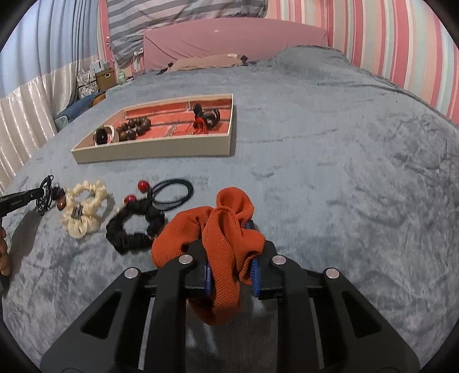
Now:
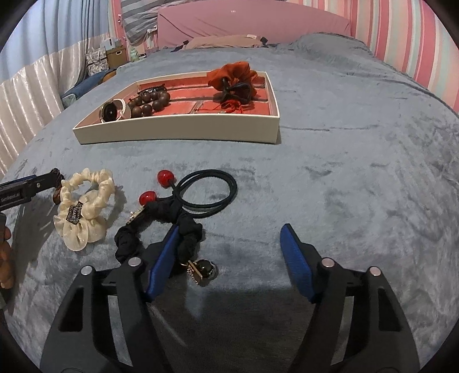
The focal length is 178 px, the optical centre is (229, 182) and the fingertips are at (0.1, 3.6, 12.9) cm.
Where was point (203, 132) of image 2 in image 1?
[174, 151]
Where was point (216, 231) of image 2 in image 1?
[174, 219]
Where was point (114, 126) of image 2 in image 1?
[105, 149]
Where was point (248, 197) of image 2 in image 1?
[201, 196]
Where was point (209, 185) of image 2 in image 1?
[174, 189]
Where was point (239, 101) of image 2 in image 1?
[205, 123]
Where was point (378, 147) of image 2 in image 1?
[331, 148]
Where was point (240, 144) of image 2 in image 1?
[200, 158]
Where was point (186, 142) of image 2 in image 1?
[161, 159]
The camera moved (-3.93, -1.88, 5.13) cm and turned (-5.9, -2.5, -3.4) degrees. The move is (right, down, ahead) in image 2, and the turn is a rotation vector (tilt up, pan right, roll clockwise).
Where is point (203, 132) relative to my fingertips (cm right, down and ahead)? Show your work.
Match in image 1: (174, 151)
Lens distortion: too large to triangulate
Depth ≈ 19.7 cm
Right of the camera ≈ -2.9 cm
Down from the camera ≈ -5.8 cm
From the fingertips = (right, down, depth) − fingertips = (-2.9, -5.8, 19.7) − (0.1, 3.6, 12.9) = (-3.0, -9.4, 6.8) cm
Would closing now pinch that exact spot? no
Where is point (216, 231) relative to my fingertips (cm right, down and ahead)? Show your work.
Match in image 1: (174, 219)
Lens distortion: small
Without the rotation = (174, 219) rotated by (5.9, 2.5, 3.4) degrees = (182, 197)
Shift in x = 182 − 216 = -34 px
Pixels from centre = 182 − 229 = -47 px
Depth = (focal length × move right − pixels from centre × move ahead) / shift = (178 × (-3.93) − (-47) × 5.13) / (-34) = (-699.54 − (-241.11)) / (-34) = -458.43 / (-34) = 13.5 cm
Right of the camera = (x − centre x) × depth / focal length = (216 − 229) × 13.5 / 178 = -1.0 cm
Down from the camera = (y − centre y) × depth / focal length = (231 − 182) × 13.5 / 178 = 3.7 cm
From the fingertips = (right, down, depth) − fingertips = (-1.0, 3.7, 13.5) − (0.1, 3.6, 12.9) = (-1.1, 0.1, 0.6) cm
Would closing now pinch that exact spot? maybe
